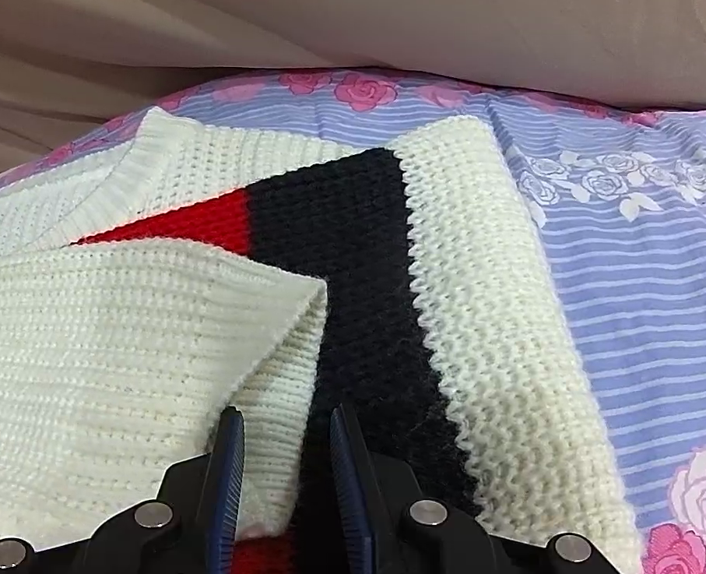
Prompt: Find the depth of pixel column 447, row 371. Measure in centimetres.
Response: approximately 12.5 cm

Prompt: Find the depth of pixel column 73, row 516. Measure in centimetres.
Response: approximately 10.6 cm

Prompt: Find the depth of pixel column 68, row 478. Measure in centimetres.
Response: approximately 11.2 cm

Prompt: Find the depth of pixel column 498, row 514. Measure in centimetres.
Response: approximately 10.4 cm

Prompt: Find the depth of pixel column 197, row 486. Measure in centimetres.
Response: approximately 8.7 cm

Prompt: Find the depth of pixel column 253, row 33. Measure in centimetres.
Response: approximately 24.2 cm

